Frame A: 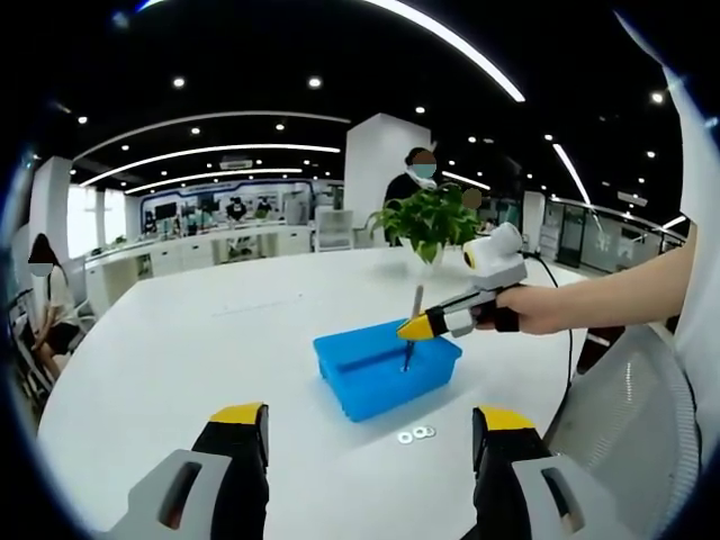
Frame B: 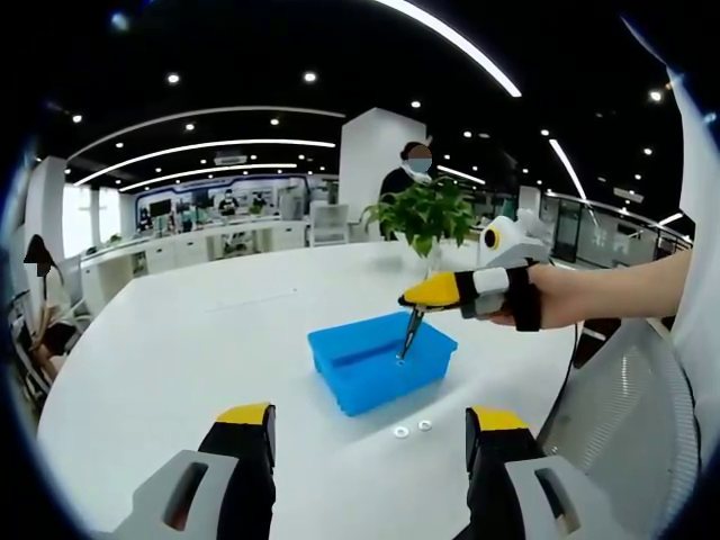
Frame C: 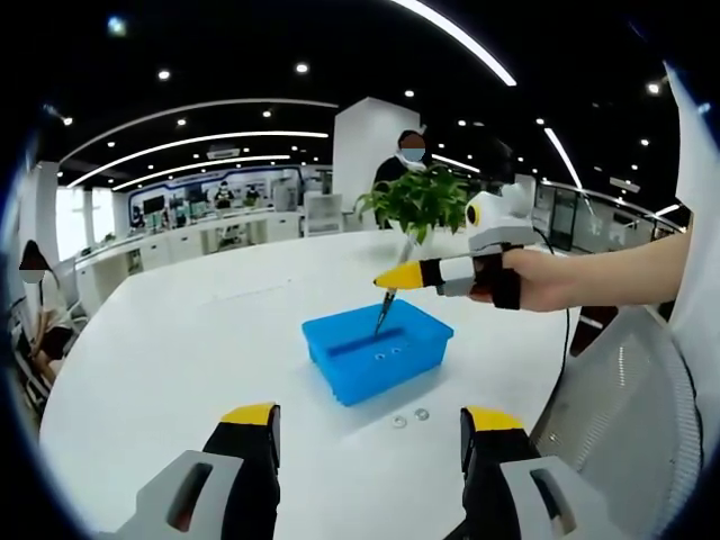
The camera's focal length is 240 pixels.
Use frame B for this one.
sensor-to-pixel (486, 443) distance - 68mm
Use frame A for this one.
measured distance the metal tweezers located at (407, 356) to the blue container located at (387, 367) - 36mm
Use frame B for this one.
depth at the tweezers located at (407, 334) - 216mm
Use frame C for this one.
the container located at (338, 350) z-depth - 327mm
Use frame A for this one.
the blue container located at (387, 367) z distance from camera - 335mm
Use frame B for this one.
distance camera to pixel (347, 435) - 215mm
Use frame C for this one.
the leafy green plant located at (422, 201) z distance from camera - 670mm
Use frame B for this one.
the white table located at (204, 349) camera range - 324mm
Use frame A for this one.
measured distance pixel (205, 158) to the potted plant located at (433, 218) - 5667mm
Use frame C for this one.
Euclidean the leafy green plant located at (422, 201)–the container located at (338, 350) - 533mm
